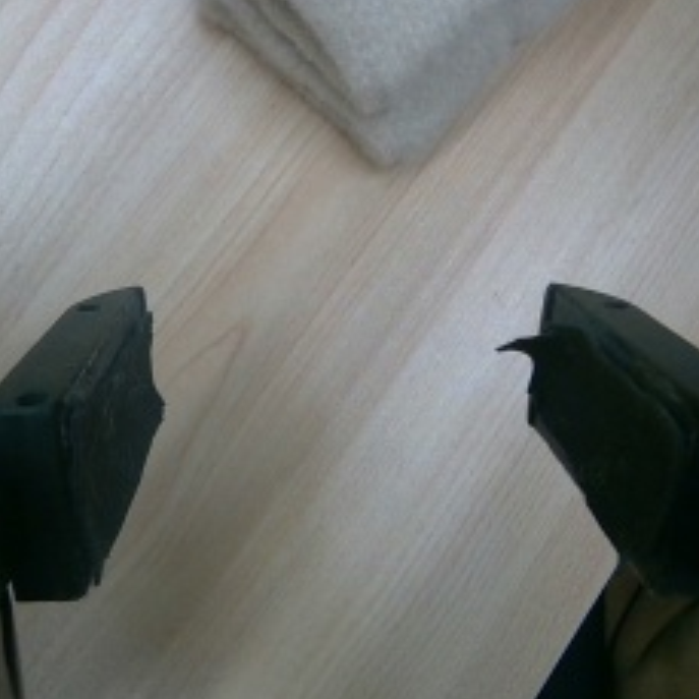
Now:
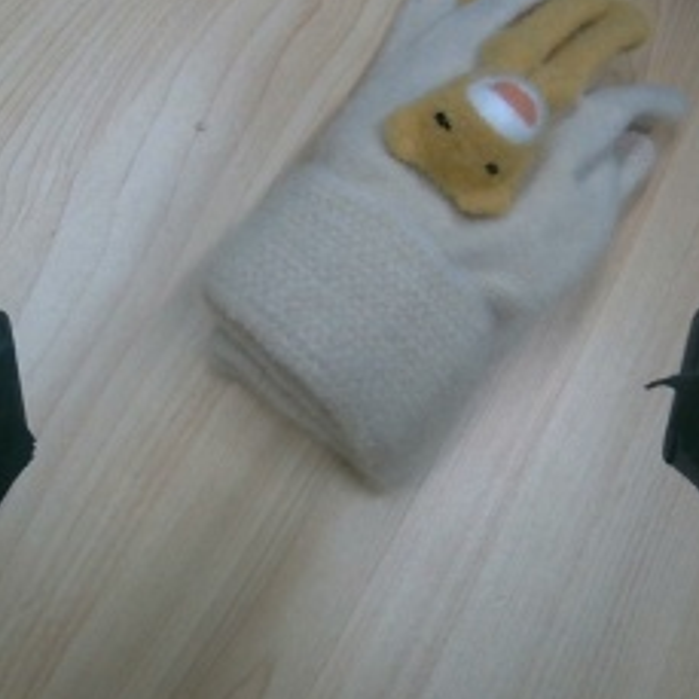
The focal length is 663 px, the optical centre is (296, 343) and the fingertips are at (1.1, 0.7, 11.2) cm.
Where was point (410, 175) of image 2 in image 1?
out of view
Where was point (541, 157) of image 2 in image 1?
out of view
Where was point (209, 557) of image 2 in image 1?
[188, 218]
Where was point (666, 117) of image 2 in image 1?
out of view
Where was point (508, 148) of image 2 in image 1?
out of view
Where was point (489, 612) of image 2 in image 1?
[478, 304]
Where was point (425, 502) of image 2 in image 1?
[426, 185]
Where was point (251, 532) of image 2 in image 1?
[235, 198]
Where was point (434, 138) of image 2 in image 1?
out of view
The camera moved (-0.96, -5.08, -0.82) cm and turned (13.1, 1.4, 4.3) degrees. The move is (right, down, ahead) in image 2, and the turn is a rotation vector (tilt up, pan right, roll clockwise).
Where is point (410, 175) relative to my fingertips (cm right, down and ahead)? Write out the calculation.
Match in image 1: out of view, so can't triangulate
Estimated depth ≈ 18.0 cm
Right of the camera = (x − centre x) × depth ÷ focal length = (410 − 296) × 18.0 ÷ 663 = 3.1 cm
Down from the camera = (y − centre y) × depth ÷ focal length = (175 − 343) × 18.0 ÷ 663 = -4.6 cm
From the fingertips = (right, down, depth) − fingertips = (3.1, -4.6, 18.0) − (1.1, 0.7, 11.2) = (2.0, -5.3, 6.8) cm
Between the fingers? no
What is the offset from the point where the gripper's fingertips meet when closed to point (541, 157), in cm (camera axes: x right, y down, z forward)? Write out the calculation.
Match in image 1: out of view, so can't triangulate
Estimated depth ≈ 19.0 cm
Right of the camera = (x − centre x) × depth ÷ focal length = (541 − 296) × 19.0 ÷ 663 = 7.0 cm
Down from the camera = (y − centre y) × depth ÷ focal length = (157 − 343) × 19.0 ÷ 663 = -5.3 cm
From the fingertips = (right, down, depth) − fingertips = (7.0, -5.3, 19.0) − (1.1, 0.7, 11.2) = (5.9, -6.0, 7.8) cm
Between the fingers? no
